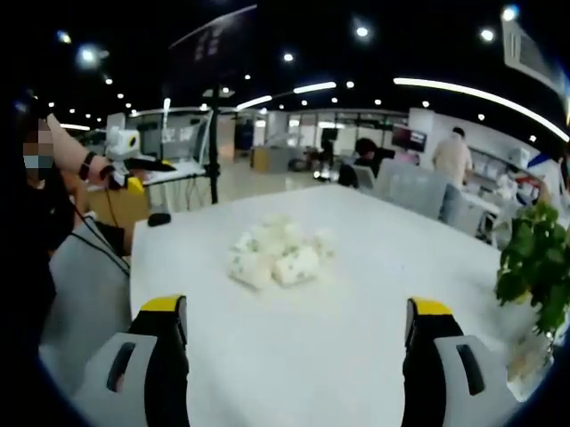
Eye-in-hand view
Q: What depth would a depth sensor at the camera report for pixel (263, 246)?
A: about 0.38 m
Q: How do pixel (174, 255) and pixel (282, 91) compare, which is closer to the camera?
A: pixel (174, 255)
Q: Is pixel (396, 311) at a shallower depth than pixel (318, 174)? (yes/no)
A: yes
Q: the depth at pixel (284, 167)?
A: about 5.31 m
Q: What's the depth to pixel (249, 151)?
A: about 5.57 m
